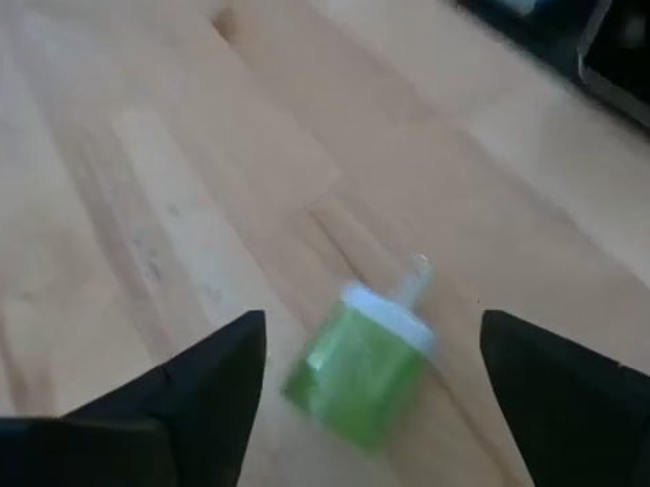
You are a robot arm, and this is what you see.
Operator: Is pixel (272, 33) nearer the camera than pixel (585, 187) is? (yes/no)
Robot: no
Operator: How much is the distance from pixel (239, 71) to pixel (454, 130)? (in cm)
Robot: Straight line: 9.9cm.
Operator: Roughly how far is pixel (272, 33) from pixel (159, 275) in the actual scene? (in cm)
Robot: The distance is about 12.3cm.
Operator: Based on this photo, what's the distance between pixel (585, 187) and pixel (25, 264)? (in cm)
Robot: I get 20.0cm.
